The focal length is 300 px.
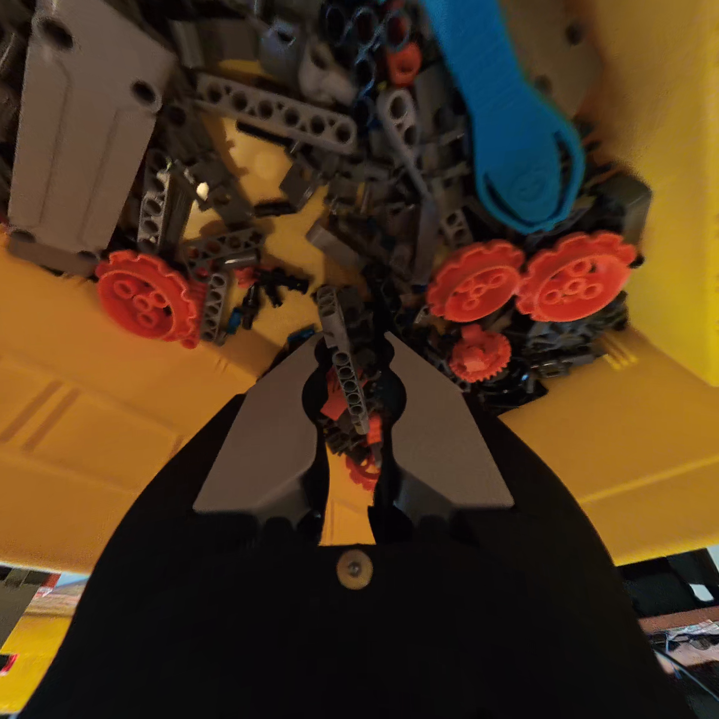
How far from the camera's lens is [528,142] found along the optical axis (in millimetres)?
79

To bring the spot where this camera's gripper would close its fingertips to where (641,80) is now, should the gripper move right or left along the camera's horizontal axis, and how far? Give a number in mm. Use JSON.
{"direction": "right", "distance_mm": 74}

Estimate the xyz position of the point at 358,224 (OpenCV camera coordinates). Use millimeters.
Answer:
(0, -53, 118)

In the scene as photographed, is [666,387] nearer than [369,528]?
Yes

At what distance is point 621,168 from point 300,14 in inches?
4.20

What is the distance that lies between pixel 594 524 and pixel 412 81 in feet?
0.60

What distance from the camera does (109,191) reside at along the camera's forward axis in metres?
0.10

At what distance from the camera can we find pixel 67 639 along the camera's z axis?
4.6 centimetres

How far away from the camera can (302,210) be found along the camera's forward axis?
12.0 centimetres

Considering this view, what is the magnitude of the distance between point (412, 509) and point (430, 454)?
0.53 inches

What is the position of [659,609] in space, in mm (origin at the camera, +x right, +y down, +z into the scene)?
(975, 811, 980)

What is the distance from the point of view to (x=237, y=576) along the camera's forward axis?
0.161ft

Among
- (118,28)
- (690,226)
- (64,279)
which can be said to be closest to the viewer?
(118,28)

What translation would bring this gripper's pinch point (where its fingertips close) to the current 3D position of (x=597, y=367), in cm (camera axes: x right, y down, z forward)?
(13.3, 1.8, 1.3)

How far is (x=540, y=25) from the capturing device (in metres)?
0.07

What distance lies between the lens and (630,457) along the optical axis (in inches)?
5.51

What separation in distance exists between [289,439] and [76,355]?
0.10 m

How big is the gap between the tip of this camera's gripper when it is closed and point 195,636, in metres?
0.12

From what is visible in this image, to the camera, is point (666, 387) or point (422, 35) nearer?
point (422, 35)

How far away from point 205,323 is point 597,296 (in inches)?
6.79

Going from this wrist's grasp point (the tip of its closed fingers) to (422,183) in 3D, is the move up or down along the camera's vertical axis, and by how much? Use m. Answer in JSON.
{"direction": "up", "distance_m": 0.043}

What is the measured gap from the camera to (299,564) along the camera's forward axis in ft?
0.17

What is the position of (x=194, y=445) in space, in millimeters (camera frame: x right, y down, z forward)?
(-42, 22, 78)

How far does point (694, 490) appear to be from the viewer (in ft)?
0.40

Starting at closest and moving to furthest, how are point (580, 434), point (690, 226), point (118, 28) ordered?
point (118, 28) → point (690, 226) → point (580, 434)

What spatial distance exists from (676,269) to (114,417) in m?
0.22

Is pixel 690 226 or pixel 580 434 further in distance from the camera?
pixel 580 434
